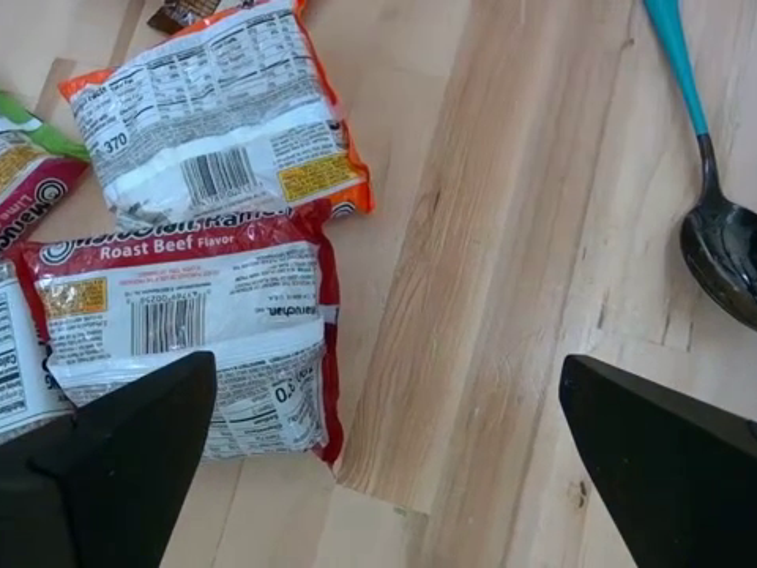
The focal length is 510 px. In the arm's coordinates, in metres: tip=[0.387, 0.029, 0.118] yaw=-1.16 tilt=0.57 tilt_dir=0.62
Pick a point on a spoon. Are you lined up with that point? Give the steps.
Spoon: pixel (743, 261)
Where the gripper would land: (405, 383)
Gap right in the picture ≈ 0.135 m
Gap up in the picture ≈ 0.046 m
Picture right, in the arm's axes = (cos(yaw), sin(yaw)) = (cos(-1.16), sin(-1.16)) = (0.399, -0.917)
Picture up, in the arm's axes = (-sin(yaw), cos(yaw)) = (0.917, 0.399)
Move = gap right · picture right + gap up · picture up = 0.135 · (0.399, -0.917) + 0.046 · (0.917, 0.399) = (0.096, -0.105) m
Goal = tip + move = (0.387, 0.029) + (0.096, -0.105) = (0.483, -0.076) m
Length of the move = √(0.096² + (-0.105)²) = 0.142 m
Lined up (within 0.02 m)? 0.142 ≥ 0.02, so no
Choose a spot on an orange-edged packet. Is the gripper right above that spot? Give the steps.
Orange-edged packet: pixel (213, 128)
Where the gripper would land: (405, 383)
Gap right in the picture ≈ -0.082 m
Gap up in the picture ≈ 0.112 m
Picture right, in the arm's axes = (cos(yaw), sin(yaw)) = (cos(-1.16), sin(-1.16)) = (0.399, -0.917)
Picture up, in the arm's axes = (-sin(yaw), cos(yaw)) = (0.917, 0.399)
Move = gap right · picture right + gap up · picture up = -0.082 · (0.399, -0.917) + 0.112 · (0.917, 0.399) = (0.070, 0.120) m
Goal = tip + move = (0.387, 0.029) + (0.070, 0.120) = (0.457, 0.149) m
Length of the move = √(0.070² + 0.120²) = 0.139 m
Lined up (within 0.02 m)? 0.139 ≥ 0.02, so no
